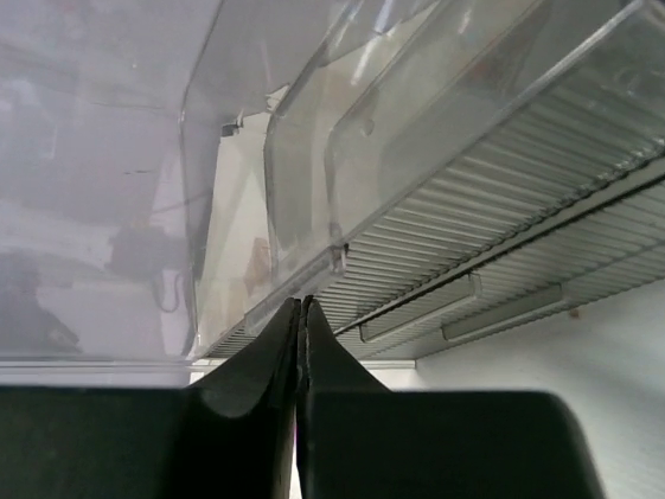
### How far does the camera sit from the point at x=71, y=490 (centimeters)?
The camera is 2.9 cm from the point at x=71, y=490.

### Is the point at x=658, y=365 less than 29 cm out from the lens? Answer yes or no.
Yes.

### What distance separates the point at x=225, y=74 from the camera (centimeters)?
Looks like 27.3 cm.

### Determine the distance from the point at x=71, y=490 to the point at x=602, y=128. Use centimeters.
About 11.3 cm, straight-line.

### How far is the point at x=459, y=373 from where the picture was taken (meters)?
The point at x=459, y=373 sits about 0.298 m away.

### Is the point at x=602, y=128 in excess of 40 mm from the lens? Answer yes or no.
Yes.

